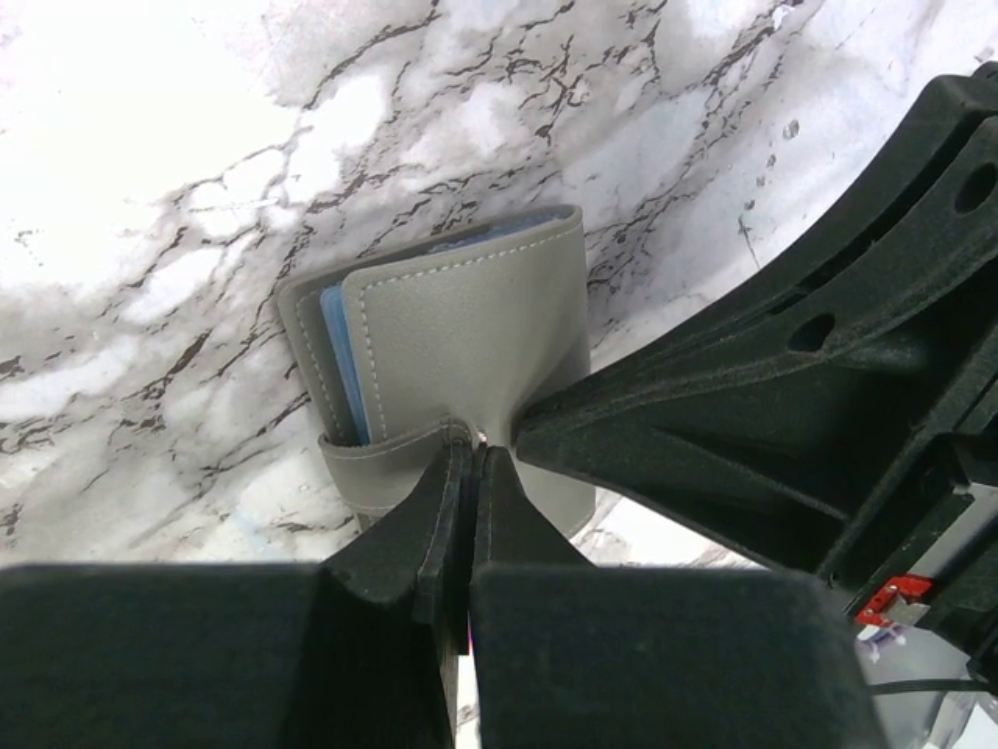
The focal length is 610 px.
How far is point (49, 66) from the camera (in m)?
0.11
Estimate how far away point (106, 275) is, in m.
0.12
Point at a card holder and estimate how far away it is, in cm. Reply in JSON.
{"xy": [428, 342], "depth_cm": 14.1}
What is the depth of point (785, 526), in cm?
14.9
